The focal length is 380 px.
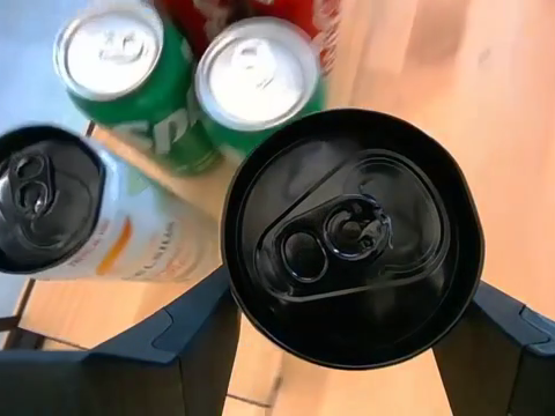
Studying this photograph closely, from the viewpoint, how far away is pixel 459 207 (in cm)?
7.7

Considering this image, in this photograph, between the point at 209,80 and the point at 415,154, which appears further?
the point at 209,80

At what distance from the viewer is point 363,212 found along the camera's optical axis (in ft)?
0.258

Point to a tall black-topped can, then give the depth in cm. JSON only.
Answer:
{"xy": [353, 237], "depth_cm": 7.8}

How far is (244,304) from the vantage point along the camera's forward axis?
0.075 m

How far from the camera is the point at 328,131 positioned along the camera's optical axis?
3.31 inches

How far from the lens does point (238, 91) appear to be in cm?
17.4

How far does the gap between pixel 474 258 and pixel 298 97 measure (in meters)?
0.119

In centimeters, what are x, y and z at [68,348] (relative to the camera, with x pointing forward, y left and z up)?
(27.9, 15.5, -10.4)

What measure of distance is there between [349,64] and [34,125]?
240mm

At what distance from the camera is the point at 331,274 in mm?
78

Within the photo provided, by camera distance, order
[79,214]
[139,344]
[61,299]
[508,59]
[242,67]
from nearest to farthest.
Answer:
[139,344], [79,214], [242,67], [61,299], [508,59]

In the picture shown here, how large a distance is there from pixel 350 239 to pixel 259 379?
217 millimetres

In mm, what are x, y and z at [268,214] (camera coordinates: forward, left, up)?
(83, 2, -1)

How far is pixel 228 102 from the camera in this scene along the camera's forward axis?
0.173 meters

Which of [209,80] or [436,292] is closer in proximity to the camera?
[436,292]

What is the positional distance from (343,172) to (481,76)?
1.085 ft

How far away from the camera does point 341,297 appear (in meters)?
0.077
